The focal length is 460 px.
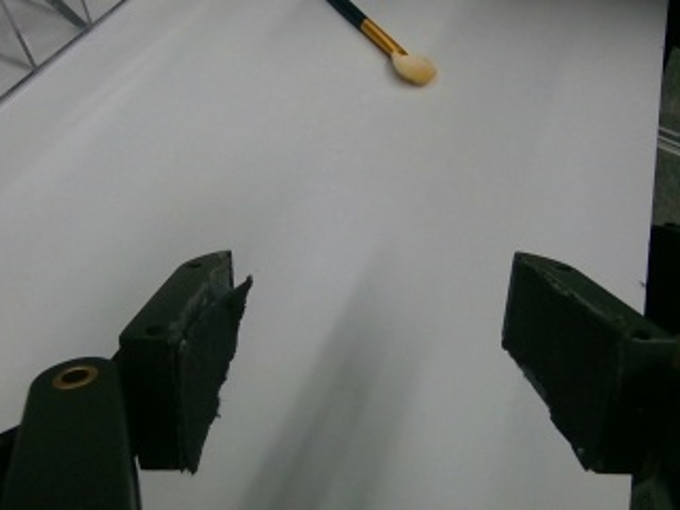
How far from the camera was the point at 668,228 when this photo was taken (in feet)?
1.261

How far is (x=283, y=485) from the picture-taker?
0.145 meters

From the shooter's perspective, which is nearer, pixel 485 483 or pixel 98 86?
pixel 485 483

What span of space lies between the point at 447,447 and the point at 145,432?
116mm

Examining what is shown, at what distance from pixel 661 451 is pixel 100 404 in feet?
0.265

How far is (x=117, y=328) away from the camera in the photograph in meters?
0.163

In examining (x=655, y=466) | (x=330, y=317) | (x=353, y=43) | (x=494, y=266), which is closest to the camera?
(x=655, y=466)

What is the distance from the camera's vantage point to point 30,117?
0.680 feet

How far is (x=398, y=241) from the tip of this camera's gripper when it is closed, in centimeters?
8.7

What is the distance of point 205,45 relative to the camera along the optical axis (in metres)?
0.247

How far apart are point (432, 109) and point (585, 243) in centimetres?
10.1

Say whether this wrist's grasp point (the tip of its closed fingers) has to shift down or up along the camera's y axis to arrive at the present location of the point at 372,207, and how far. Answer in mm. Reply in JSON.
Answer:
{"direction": "up", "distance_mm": 28}

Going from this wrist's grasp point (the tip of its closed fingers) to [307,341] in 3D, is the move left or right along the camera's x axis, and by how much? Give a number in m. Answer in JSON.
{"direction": "left", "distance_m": 0.020}

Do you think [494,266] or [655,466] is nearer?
[655,466]

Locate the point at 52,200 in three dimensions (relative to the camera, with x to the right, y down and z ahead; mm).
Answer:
(-119, -22, 186)

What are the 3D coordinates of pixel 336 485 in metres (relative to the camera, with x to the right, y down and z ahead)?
(-0.001, 0.074, 0.147)

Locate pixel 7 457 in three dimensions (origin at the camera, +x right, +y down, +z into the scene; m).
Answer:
(-0.045, 0.027, 0.060)

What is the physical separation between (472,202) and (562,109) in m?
0.094

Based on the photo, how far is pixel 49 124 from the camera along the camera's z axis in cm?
20.7

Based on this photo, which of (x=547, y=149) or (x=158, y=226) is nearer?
(x=158, y=226)

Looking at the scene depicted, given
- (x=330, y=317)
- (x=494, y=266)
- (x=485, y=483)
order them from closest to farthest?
(x=485, y=483) → (x=330, y=317) → (x=494, y=266)

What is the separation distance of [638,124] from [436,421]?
21.1cm

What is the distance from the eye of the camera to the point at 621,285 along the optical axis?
20.0 centimetres

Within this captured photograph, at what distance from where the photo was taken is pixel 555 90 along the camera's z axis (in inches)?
10.42

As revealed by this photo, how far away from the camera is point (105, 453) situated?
0.053 metres

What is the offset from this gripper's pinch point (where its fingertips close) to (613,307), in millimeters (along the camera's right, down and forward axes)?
(37, 2, -36)

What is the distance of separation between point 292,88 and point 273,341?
137 mm
